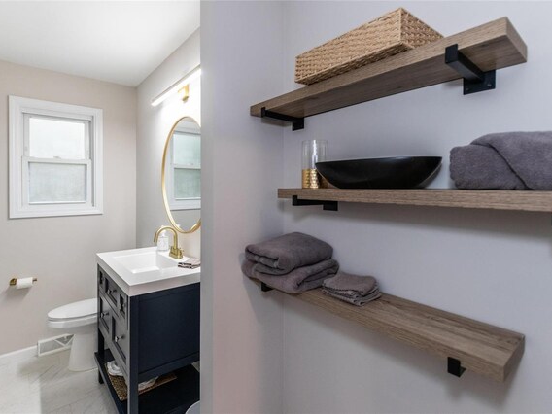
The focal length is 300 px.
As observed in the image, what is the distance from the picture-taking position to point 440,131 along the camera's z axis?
0.81 metres

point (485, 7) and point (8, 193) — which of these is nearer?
point (485, 7)

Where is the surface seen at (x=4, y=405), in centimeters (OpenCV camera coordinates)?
(-176, 129, 192)

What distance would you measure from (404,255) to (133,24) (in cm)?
208

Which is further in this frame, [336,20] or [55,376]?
[55,376]

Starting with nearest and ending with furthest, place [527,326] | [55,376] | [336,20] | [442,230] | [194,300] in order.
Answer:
1. [527,326]
2. [442,230]
3. [336,20]
4. [194,300]
5. [55,376]

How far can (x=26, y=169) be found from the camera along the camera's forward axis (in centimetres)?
248

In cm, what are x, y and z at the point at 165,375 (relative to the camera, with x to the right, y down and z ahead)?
(-72, 110, 194)

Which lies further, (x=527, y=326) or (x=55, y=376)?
(x=55, y=376)

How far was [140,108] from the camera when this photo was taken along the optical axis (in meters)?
2.90

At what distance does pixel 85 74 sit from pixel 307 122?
246 centimetres

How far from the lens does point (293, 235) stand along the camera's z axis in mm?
1154

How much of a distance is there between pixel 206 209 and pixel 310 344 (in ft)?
2.21

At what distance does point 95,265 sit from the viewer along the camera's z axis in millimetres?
2796

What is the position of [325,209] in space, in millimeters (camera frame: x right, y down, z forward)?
(174, 9, 1069)

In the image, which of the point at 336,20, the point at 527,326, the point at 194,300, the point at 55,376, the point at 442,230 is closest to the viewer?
the point at 527,326

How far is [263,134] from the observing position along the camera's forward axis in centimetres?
120

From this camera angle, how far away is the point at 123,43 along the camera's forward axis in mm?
2121

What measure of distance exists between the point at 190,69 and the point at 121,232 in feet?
5.75

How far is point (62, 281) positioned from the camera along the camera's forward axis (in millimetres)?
2634

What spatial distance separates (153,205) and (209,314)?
5.96 feet

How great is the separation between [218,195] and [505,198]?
81cm

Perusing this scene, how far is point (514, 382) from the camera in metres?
0.71
